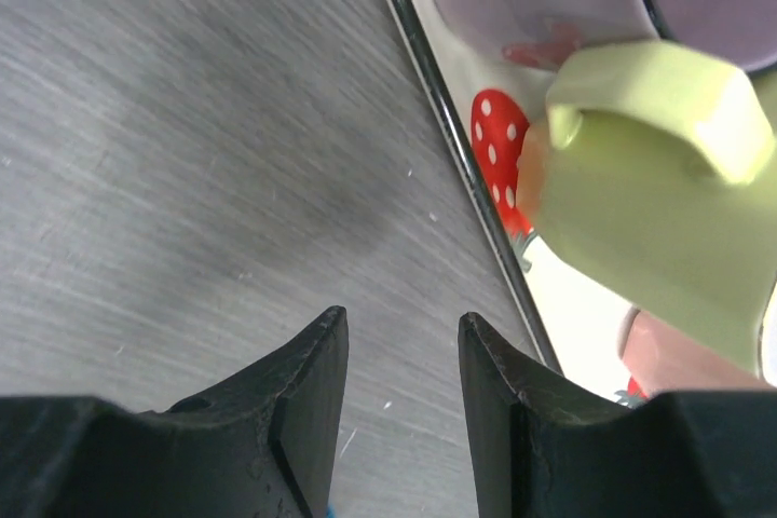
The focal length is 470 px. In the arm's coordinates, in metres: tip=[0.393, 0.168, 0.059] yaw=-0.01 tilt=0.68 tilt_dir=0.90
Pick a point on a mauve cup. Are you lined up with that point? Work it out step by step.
Mauve cup: pixel (529, 32)
Where the gripper would land if lowered vertically: (354, 277)
Offset right in the picture ≈ 0.035 m
Offset up in the picture ≈ 0.084 m
Picture right, in the arm's axes = (cos(yaw), sin(yaw)) = (cos(-0.01), sin(-0.01)) = (1.000, -0.010)
Picture up, in the arm's axes = (-sin(yaw), cos(yaw)) = (0.010, 1.000)
Move = offset right × picture right + offset up × picture up = 0.035 × (1.000, -0.010) + 0.084 × (0.010, 1.000) = (0.036, 0.084) m
New position = tip + move = (0.393, 0.168) + (0.036, 0.084) = (0.429, 0.252) m
Distance to move = √(0.036² + 0.084²) = 0.091 m
Lined up (within 0.02 m)? 0.091 ≥ 0.02, so no
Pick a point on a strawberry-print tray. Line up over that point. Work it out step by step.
Strawberry-print tray: pixel (485, 92)
Where the gripper would land if lowered vertically: (354, 277)
Offset right in the picture ≈ 0.052 m
Offset up in the picture ≈ 0.069 m
Picture right, in the arm's axes = (cos(yaw), sin(yaw)) = (cos(-0.01), sin(-0.01)) = (1.000, -0.010)
Picture up, in the arm's axes = (-sin(yaw), cos(yaw)) = (0.010, 1.000)
Move = offset right × picture right + offset up × picture up = 0.052 × (1.000, -0.010) + 0.069 × (0.010, 1.000) = (0.053, 0.068) m
New position = tip + move = (0.393, 0.168) + (0.053, 0.068) = (0.446, 0.236) m
Distance to move = √(0.053² + 0.068²) = 0.086 m
Lined up to begin with (within 0.02 m)? 0.086 ≥ 0.02, so no
